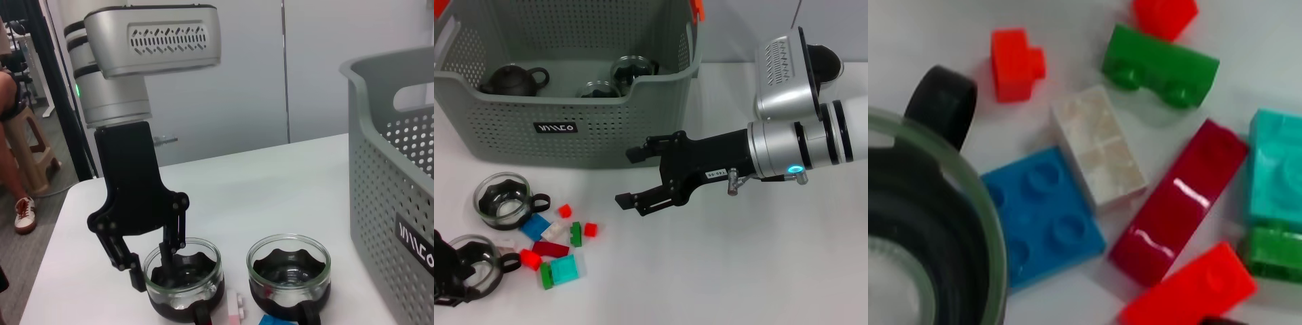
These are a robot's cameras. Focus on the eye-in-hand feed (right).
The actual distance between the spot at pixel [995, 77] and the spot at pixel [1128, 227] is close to 5.6 cm.
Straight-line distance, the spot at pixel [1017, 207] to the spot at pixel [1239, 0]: 9.9 cm.
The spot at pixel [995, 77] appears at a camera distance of 24.5 cm.
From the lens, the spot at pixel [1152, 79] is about 24.9 cm away.
